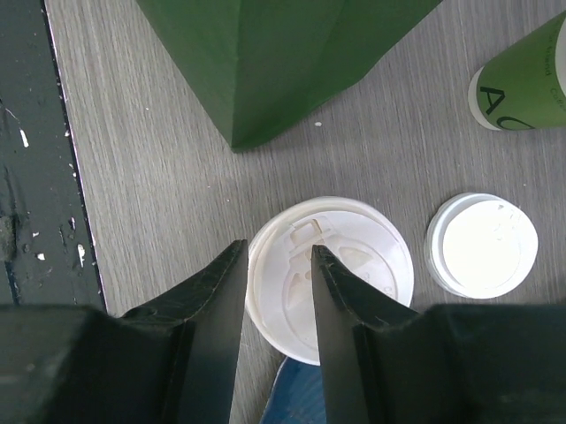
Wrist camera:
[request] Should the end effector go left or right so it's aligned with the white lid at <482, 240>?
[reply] right
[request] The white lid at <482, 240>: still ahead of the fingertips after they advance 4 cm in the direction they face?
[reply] yes
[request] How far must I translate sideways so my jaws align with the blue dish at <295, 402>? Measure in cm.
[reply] right by 1.2 cm
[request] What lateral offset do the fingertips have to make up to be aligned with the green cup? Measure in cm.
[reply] right by 17.0 cm
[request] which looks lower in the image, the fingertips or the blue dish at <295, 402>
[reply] the blue dish at <295, 402>
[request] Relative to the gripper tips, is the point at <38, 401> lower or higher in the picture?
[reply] lower
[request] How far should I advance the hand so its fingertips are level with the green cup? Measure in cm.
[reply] roughly 14.3 cm
